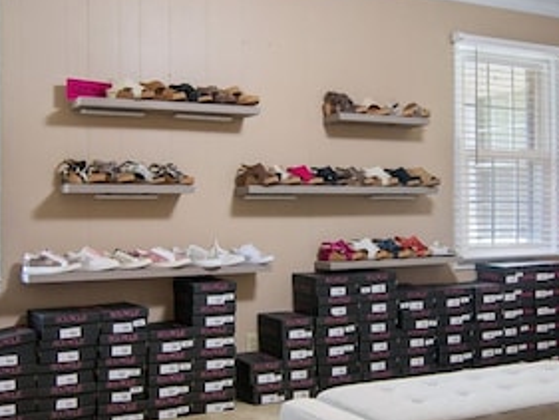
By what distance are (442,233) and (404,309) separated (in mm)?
972

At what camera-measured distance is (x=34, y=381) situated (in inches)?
178

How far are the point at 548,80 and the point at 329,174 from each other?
7.60 feet

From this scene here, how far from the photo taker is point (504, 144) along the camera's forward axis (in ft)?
21.3

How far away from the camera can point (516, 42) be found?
6.40 metres

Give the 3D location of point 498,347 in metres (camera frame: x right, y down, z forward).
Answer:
(1.51, 0.95, 5.77)

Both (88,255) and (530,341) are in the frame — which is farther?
(530,341)

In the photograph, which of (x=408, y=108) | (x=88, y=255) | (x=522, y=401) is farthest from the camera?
(x=408, y=108)

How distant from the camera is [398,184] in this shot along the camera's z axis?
18.8 ft

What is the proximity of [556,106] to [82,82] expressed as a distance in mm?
3733

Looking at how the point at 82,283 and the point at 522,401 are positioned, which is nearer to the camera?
the point at 522,401

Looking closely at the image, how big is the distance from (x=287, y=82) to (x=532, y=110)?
2207 millimetres

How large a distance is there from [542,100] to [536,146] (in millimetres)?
377

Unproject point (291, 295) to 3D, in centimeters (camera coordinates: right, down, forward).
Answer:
(9, 55, 559)

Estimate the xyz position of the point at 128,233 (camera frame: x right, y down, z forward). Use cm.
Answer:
(-87, 14, 516)

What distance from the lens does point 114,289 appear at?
512cm

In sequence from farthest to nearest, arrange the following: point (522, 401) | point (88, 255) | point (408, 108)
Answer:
point (408, 108)
point (88, 255)
point (522, 401)

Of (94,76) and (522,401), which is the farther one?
(94,76)

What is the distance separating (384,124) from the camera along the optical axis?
589 centimetres

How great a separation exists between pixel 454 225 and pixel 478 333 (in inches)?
35.3

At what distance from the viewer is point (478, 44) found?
6307 millimetres

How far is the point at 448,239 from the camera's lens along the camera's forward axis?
619 centimetres

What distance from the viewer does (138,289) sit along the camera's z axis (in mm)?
5168
